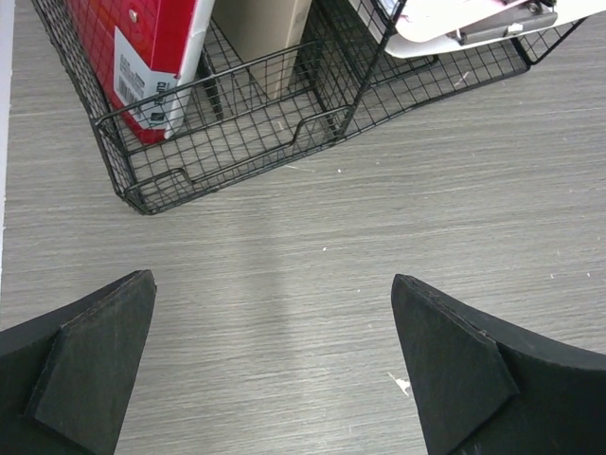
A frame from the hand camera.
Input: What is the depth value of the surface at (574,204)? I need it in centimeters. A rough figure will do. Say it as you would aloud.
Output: thirty-nine centimetres
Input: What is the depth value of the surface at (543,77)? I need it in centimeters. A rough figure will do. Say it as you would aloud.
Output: forty-two centimetres
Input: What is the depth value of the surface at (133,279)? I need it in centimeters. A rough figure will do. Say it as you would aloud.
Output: thirteen centimetres
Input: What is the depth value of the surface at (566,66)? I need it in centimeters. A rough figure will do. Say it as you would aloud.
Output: forty-three centimetres
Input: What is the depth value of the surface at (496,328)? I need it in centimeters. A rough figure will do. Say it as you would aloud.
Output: nine centimetres
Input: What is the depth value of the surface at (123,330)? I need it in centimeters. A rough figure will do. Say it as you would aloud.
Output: twelve centimetres
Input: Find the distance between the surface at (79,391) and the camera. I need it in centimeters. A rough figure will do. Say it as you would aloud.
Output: nine centimetres
